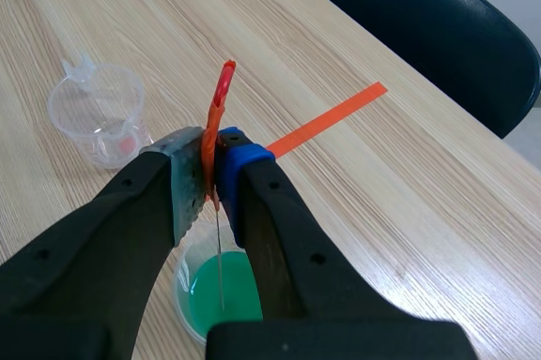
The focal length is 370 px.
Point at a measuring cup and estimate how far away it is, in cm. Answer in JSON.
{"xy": [95, 106], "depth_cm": 45.8}
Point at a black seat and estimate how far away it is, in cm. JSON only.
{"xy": [438, 24], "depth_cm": 52.5}
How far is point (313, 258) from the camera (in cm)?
6.7
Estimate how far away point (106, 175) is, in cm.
41.2
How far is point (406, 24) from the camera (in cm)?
55.4
